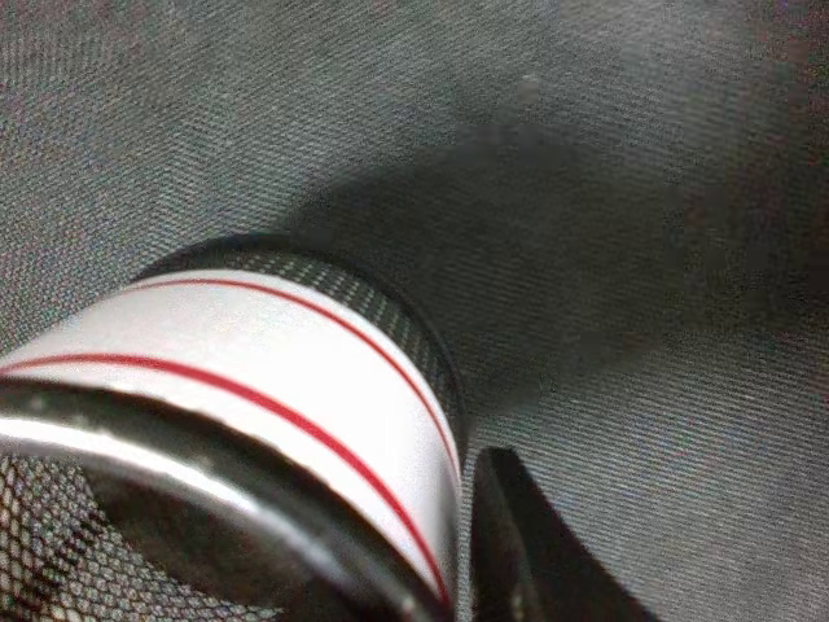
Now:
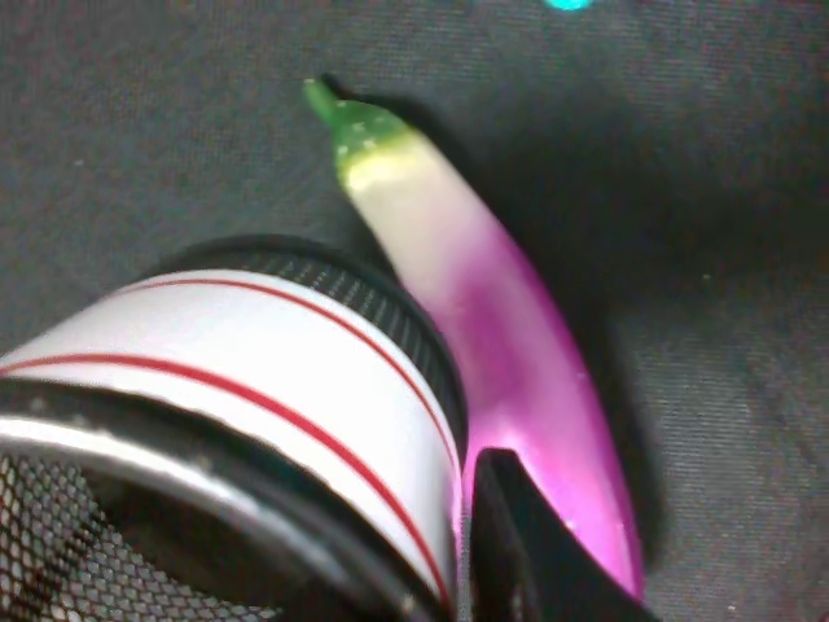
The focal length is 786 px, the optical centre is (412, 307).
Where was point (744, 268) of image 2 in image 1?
out of view
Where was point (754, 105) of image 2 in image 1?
out of view
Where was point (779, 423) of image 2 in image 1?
out of view
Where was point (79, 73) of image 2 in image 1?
out of view
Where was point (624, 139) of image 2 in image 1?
out of view
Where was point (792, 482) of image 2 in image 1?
out of view
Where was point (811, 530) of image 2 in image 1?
out of view
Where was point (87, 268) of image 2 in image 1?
[474, 56]
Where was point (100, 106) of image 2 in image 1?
out of view
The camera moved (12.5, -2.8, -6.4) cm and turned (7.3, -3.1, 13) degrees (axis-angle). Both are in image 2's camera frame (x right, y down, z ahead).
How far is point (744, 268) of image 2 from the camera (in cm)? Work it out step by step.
Same point in image 1: out of view, so can't triangulate
Depth by eye: about 26.4 cm
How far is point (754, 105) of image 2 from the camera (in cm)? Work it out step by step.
Same point in image 1: out of view, so can't triangulate
Depth by eye: about 25.3 cm
